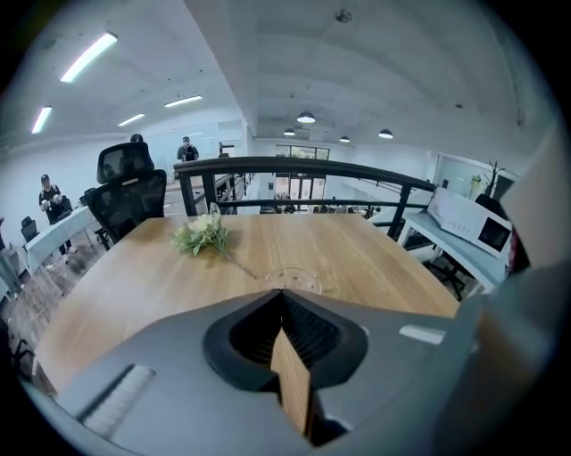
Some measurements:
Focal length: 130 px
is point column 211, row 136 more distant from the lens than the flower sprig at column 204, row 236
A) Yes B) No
A
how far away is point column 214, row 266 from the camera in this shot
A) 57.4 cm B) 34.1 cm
B
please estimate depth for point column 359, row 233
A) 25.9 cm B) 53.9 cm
B
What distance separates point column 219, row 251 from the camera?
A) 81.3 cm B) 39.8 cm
B
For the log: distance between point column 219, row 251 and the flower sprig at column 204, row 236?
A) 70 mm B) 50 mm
A
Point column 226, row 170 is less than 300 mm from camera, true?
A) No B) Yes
A
